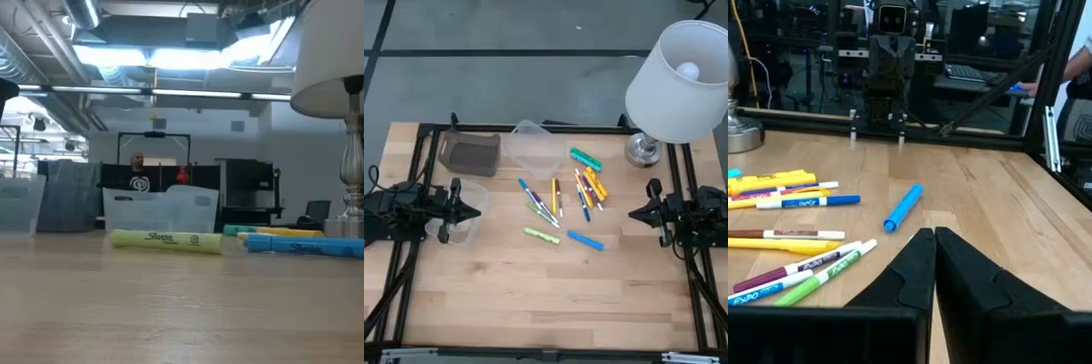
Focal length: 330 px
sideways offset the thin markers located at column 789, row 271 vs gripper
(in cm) 11.7 to the left
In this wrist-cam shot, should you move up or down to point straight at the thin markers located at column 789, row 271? down
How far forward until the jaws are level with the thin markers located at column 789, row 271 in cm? 17.6
